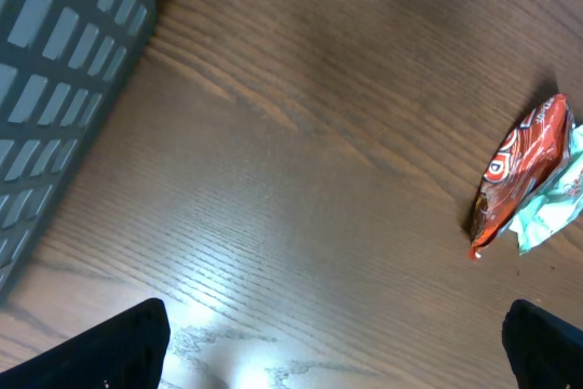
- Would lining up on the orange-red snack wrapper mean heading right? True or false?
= True
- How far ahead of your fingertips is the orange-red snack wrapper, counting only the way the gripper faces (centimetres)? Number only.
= 22.4
